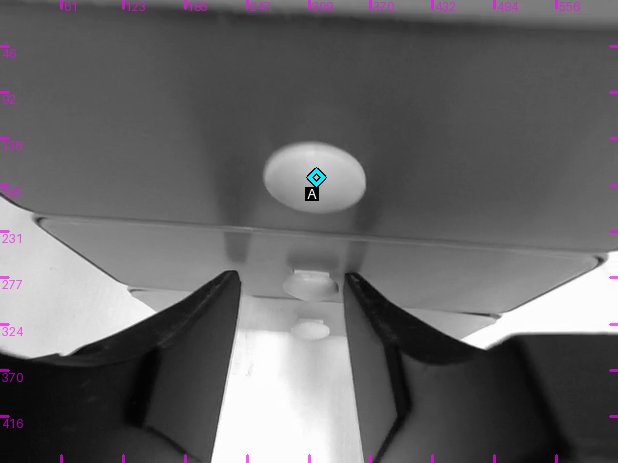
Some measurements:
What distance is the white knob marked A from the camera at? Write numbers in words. nine centimetres
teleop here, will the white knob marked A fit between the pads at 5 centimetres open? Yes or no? yes
